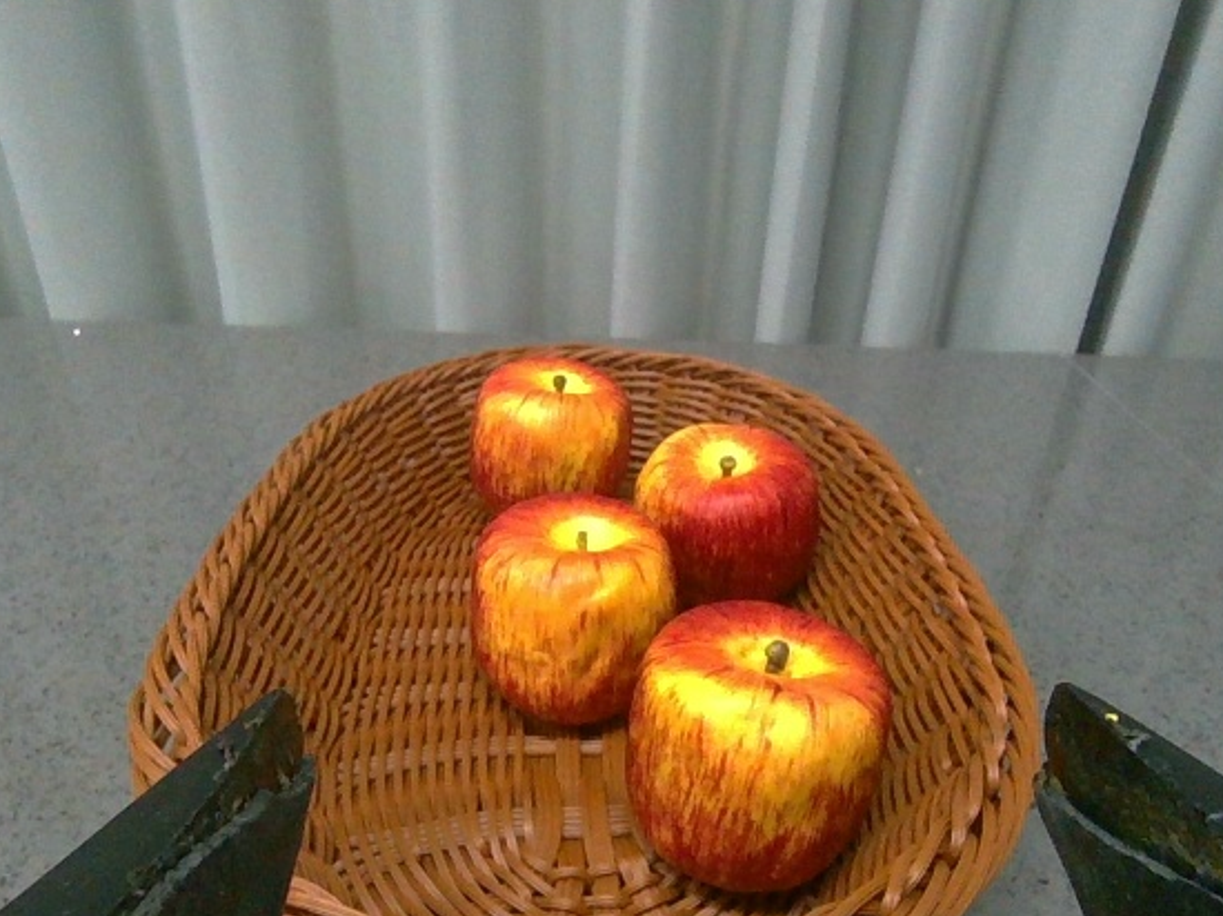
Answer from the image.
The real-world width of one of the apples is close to 6.3cm.
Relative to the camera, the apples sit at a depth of 20.3cm.
